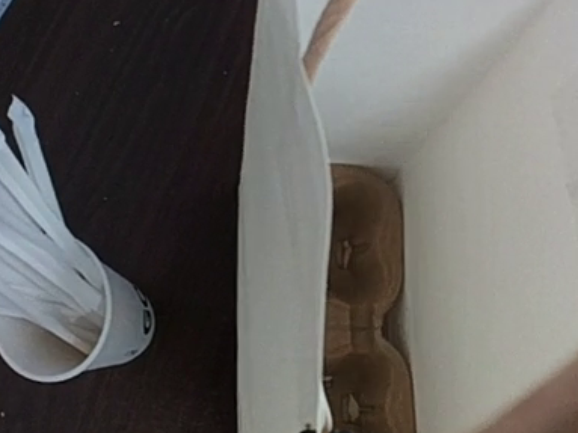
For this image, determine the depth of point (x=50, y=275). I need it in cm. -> About 24.8 cm.
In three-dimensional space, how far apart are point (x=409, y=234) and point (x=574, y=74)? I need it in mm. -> Around 173 mm.
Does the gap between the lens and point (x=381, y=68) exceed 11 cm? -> Yes
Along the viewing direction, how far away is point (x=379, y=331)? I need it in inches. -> It's 13.0 in away.
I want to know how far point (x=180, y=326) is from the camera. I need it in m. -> About 0.374 m from the camera.
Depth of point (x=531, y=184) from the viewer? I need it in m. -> 0.225 m from the camera.
